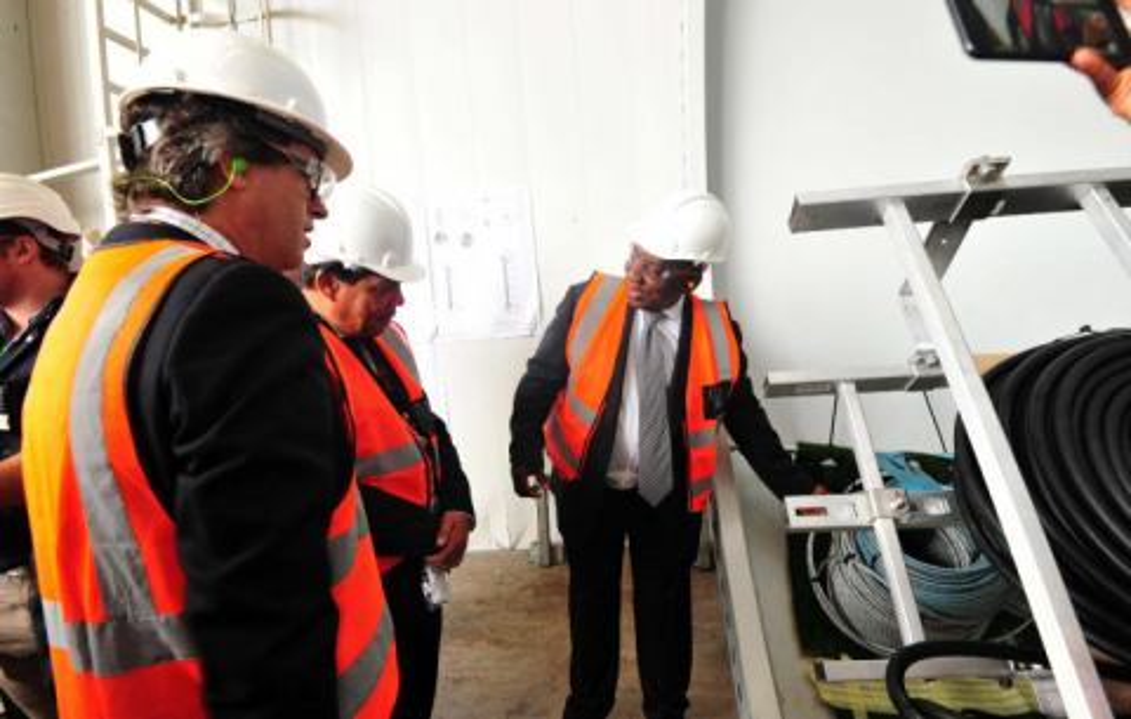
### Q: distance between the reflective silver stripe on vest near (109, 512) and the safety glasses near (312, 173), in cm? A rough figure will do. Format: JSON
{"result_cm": 51}

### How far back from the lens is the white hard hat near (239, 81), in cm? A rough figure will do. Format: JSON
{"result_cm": 97}

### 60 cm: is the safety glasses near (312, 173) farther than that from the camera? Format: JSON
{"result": true}

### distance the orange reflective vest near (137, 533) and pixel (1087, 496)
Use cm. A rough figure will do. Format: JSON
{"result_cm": 133}

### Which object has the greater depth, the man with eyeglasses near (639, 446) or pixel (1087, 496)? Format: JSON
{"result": "man with eyeglasses near (639, 446)"}

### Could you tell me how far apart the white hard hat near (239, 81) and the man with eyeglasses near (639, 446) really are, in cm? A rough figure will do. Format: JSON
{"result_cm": 133}

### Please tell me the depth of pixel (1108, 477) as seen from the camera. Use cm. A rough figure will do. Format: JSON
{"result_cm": 111}

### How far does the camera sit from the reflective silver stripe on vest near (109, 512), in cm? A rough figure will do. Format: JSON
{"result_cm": 79}

